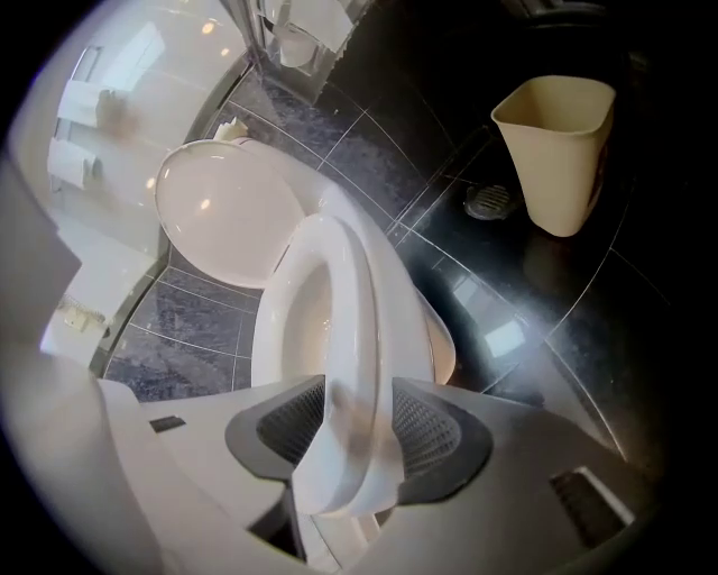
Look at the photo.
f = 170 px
Prompt: how far away is the spot at (478, 283) from the camera in this shot
A. 693 mm
B. 421 mm
Response: B

Prompt: quick q: the spot at (272, 292) under 800 mm from the cam?
A. No
B. Yes
Response: B

Prompt: Can you tell how far the spot at (259, 279) is from the camera?
A. 436 mm
B. 1977 mm
C. 929 mm
D. 205 mm
Response: A

Prompt: Tell me the distance from the camera to the spot at (351, 153).
A. 235 mm
B. 513 mm
Response: B

Prompt: Now find how far the spot at (454, 209) is from the spot at (259, 279).
A. 2099 mm
B. 698 mm
C. 1007 mm
D. 1454 mm
Response: B

Prompt: Tell me if the spot at (449, 197) is beyond 1100 mm from the camera.
A. No
B. Yes
Response: A

Prompt: For this image, is the spot at (454, 209) less than 300 mm away from the camera?
A. Yes
B. No
Response: B

Prompt: Need depth of the spot at (440, 290) from the camera.
A. 322 mm
B. 508 mm
C. 204 mm
Response: B

